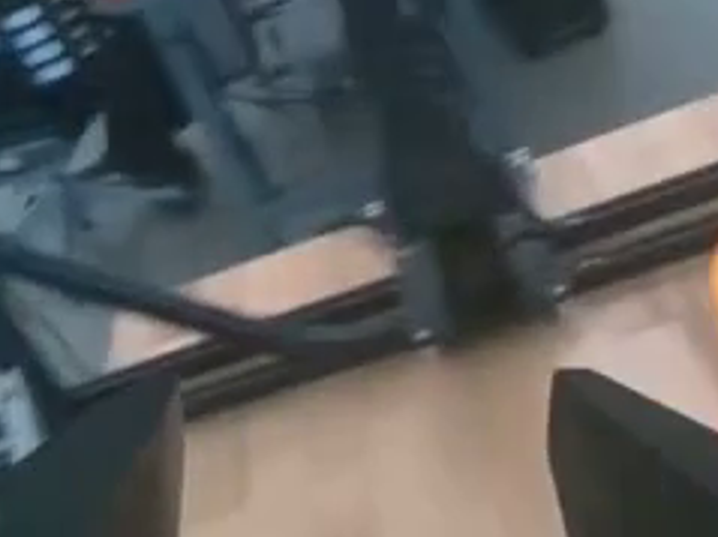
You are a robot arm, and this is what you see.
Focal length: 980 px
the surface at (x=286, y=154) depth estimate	259.7 centimetres
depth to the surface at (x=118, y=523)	8.1 centimetres
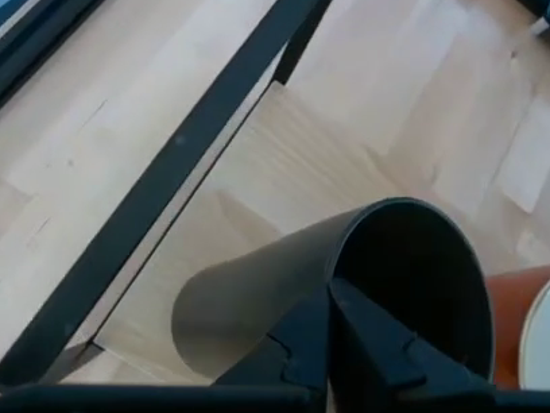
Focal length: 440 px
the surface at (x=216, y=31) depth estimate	33.8 centimetres
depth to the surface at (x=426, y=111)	37.4 centimetres
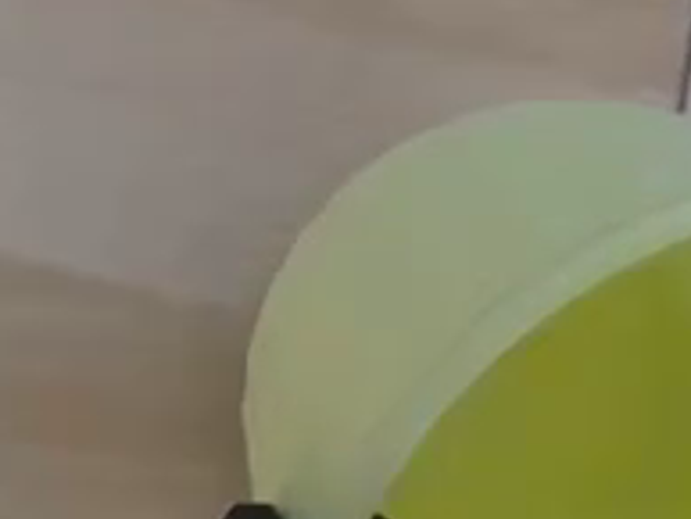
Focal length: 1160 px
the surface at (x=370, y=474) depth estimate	8.5 centimetres
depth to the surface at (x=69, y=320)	17.5 centimetres
